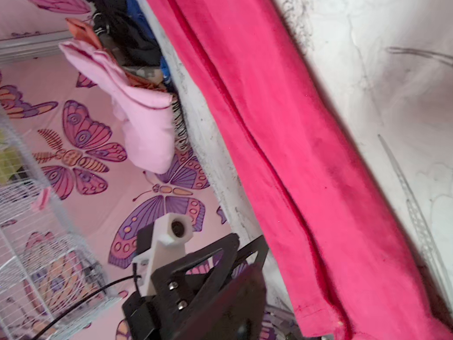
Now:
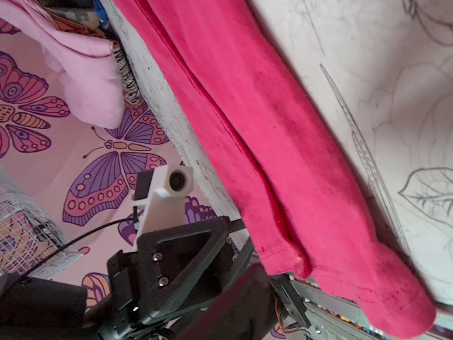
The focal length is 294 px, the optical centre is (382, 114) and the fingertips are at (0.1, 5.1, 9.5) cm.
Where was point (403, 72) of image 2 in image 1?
out of view
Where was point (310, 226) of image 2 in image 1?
[354, 289]
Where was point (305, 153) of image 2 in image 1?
[358, 217]
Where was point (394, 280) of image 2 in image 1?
out of view
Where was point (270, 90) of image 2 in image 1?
[327, 155]
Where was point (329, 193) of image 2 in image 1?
[381, 260]
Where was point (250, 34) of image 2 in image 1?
[312, 104]
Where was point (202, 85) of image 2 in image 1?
[257, 142]
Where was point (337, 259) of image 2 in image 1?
[382, 328]
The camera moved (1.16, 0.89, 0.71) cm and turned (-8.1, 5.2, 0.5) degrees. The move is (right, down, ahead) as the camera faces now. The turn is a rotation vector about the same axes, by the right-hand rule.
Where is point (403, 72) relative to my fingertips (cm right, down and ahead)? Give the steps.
Match in image 1: out of view, so can't triangulate
Estimated depth: about 8.9 cm
Right of the camera = (x - centre x) * depth / focal length = (403 - 382) * 8.9 / 294 = 0.6 cm
Down from the camera = (y - centre y) * depth / focal length = (72 - 114) * 8.9 / 294 = -1.3 cm
From the fingertips = (right, down, depth) - fingertips = (0.6, -1.3, 8.9) - (0.1, 5.1, 9.5) = (0.5, -6.4, -0.6) cm
Between the fingers? no
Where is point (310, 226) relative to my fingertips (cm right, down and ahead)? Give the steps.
Match in image 1: (354, 289)
Lens distortion: small
With the camera's turn undone = (354, 289) rotated by (8.1, -5.2, -0.5) degrees = (331, 239)
Shift in x = 331 - 310 = 21 px
Pixels from centre = 331 - 382 = -51 px
Depth = (focal length * move right - pixels from centre * move ahead) / shift = (294 * 1.16 - (-51) * 0.71) / 21 = (341.04 - (-36.21)) / 21 = 377.25 / 21 = 18.0 cm
Right of the camera: about -4.4 cm
Down from the camera: about 6.4 cm
From the fingertips = (right, down, depth) - fingertips = (-4.4, 6.4, 18.0) - (0.1, 5.1, 9.5) = (-4.5, 1.3, 8.5) cm
Between the fingers? no
